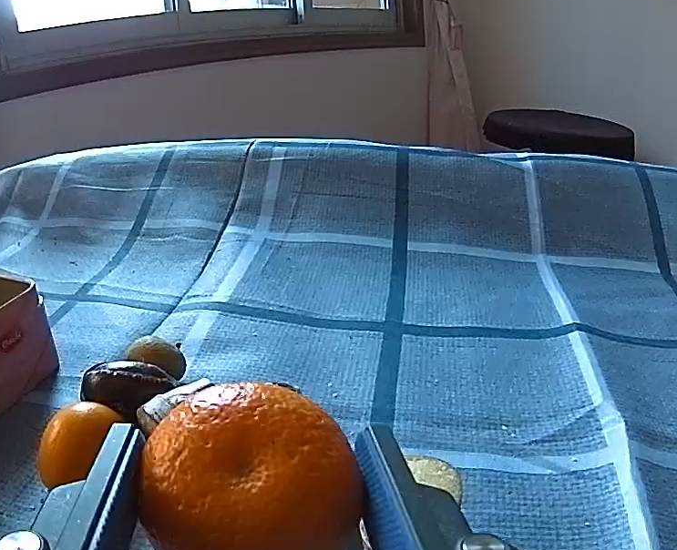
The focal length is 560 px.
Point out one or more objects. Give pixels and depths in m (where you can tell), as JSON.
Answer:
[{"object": "dimpled mandarin", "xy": [251, 490], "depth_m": 0.094}, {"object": "small greenish-brown fruit", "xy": [155, 352]}]

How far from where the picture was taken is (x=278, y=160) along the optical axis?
0.458m

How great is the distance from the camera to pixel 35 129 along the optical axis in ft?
3.685

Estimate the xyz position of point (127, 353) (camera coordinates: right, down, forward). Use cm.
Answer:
(-10.0, 3.8, 25.1)

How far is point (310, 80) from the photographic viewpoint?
1811 mm

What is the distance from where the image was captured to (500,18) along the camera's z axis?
2.286 metres

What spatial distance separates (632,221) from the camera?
39.3 cm

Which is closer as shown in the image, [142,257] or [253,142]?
[142,257]

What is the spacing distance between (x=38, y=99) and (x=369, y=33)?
4.286 feet

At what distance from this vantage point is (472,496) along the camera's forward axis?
0.194 m

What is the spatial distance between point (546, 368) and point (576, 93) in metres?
2.320

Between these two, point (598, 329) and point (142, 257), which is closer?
point (598, 329)

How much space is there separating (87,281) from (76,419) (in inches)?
7.81

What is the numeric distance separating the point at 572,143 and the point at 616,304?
1717mm

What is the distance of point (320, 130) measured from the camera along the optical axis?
6.263ft

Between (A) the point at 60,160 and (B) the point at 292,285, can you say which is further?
(A) the point at 60,160

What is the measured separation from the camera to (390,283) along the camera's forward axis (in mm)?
359

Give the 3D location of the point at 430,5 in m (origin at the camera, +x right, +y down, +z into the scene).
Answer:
(0.433, -1.156, 2.211)
